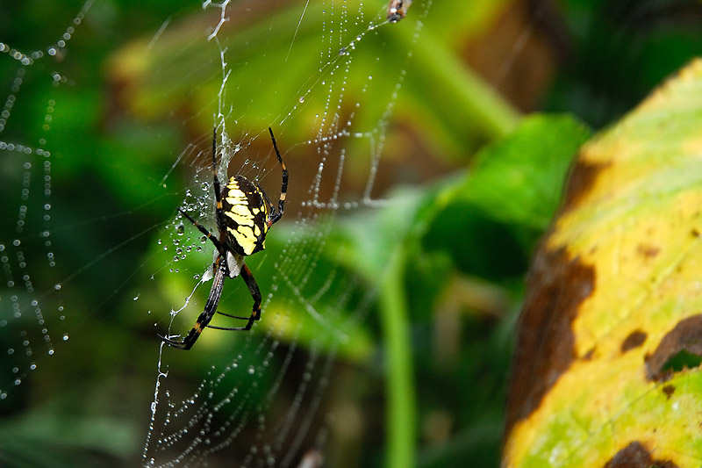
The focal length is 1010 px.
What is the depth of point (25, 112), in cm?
31.3
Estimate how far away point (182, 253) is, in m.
0.220
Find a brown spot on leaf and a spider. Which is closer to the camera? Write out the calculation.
Brown spot on leaf: at (546, 328), depth: about 18.2 cm
Spider: at (234, 241), depth: about 21.2 cm
Compare the depths: 18.2 < 21.2
Closer to the camera: brown spot on leaf
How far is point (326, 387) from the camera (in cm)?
30.8
